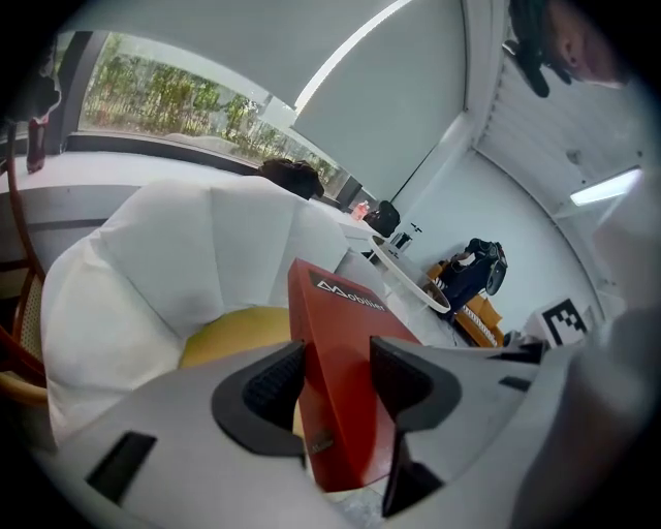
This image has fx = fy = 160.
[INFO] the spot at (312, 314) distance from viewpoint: 11.1 cm.
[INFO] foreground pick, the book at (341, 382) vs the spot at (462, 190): The book at (341, 382).
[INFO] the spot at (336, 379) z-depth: 7.7 cm.
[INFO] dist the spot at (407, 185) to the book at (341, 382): 224.4 cm.
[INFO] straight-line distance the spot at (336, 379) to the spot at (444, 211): 312.2 cm.
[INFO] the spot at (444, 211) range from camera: 231.5 cm.
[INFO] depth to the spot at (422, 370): 5.2 cm.
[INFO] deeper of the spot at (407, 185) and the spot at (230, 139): The spot at (407, 185).
